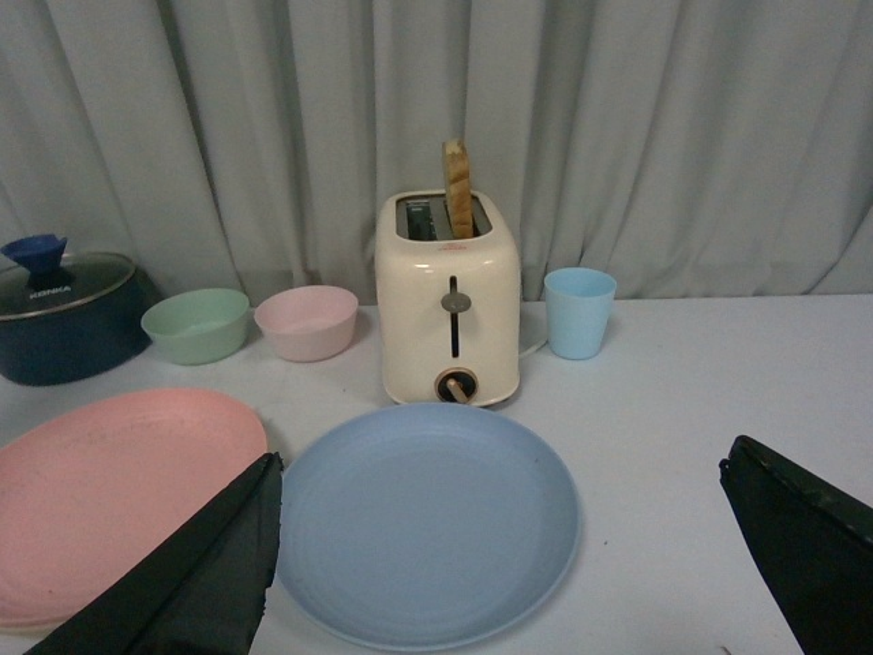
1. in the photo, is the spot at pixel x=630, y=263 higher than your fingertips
yep
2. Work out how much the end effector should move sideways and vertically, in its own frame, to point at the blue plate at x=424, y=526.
1.8 cm to the left, 25.6 cm down
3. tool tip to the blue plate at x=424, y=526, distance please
32.6 cm
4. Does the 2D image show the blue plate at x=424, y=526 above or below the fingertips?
below
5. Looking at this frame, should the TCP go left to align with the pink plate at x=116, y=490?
yep
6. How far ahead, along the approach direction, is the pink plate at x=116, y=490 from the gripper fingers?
24.0 cm
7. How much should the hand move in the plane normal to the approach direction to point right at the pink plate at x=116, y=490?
27.0 cm to the left, 26.1 cm down
